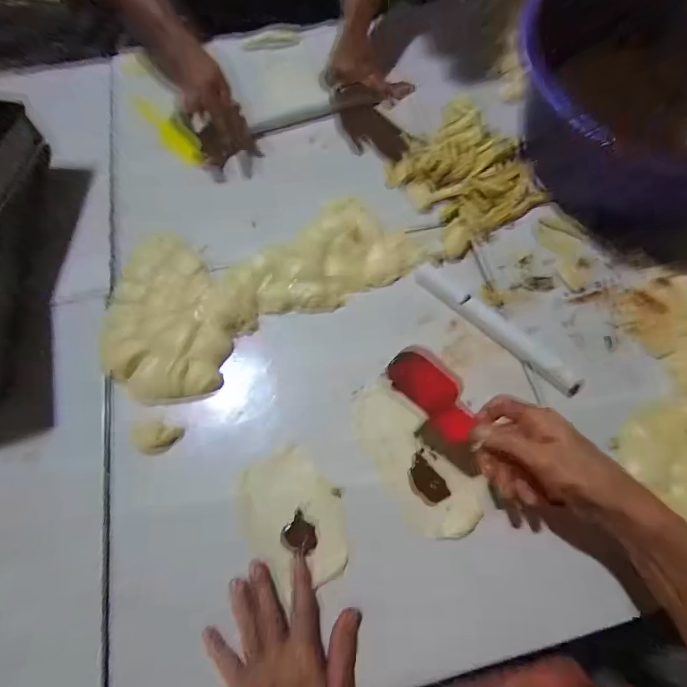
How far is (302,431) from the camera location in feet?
1.412

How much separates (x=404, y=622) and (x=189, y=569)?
0.941 ft

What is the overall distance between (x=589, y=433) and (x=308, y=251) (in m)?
0.411

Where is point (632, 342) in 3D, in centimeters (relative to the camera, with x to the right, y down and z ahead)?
(35.8, -0.1, 46.1)

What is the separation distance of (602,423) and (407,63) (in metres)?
0.656

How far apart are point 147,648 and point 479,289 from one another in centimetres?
58.3

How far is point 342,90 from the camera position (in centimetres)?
53.4

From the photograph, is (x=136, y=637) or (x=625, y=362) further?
(x=625, y=362)

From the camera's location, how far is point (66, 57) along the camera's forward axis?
62.7 cm

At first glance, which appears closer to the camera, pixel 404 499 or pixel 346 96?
pixel 404 499

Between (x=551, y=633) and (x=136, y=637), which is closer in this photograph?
(x=551, y=633)

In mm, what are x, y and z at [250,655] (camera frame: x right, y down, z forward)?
(-83, 279, 333)

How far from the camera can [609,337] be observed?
1.547 ft

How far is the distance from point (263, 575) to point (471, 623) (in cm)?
21.3

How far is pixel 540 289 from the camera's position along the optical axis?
0.502 metres

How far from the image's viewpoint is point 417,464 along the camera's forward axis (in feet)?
1.348

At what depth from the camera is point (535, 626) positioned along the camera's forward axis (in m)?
0.360

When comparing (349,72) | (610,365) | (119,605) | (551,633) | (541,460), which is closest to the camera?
(541,460)

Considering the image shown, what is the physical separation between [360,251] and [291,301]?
11.9 centimetres

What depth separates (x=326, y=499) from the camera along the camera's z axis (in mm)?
403

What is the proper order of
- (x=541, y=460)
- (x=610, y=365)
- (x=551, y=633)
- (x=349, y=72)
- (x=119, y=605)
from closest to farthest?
(x=541, y=460), (x=551, y=633), (x=119, y=605), (x=610, y=365), (x=349, y=72)

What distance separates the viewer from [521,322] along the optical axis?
485 mm

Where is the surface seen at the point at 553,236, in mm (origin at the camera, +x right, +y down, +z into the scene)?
(293, -150, 520)
